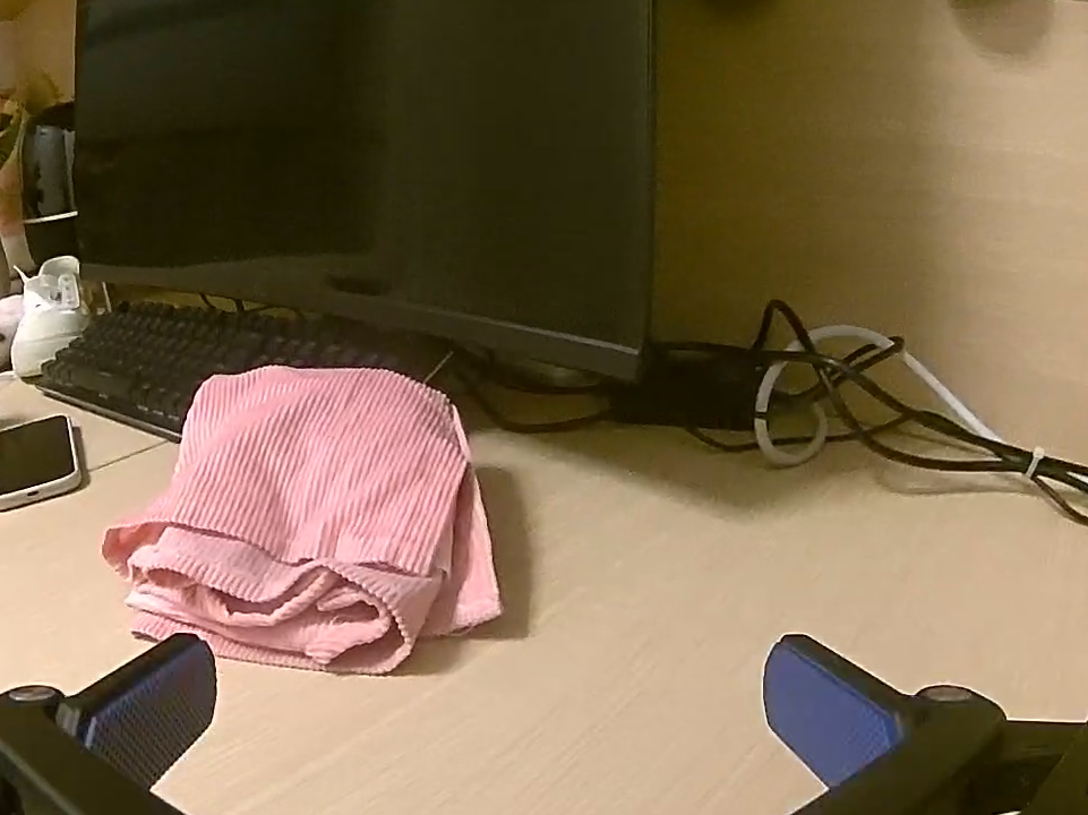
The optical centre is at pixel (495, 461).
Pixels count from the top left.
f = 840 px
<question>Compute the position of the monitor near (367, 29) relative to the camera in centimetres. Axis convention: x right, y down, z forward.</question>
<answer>[-7.7, -27.1, 47.0]</answer>
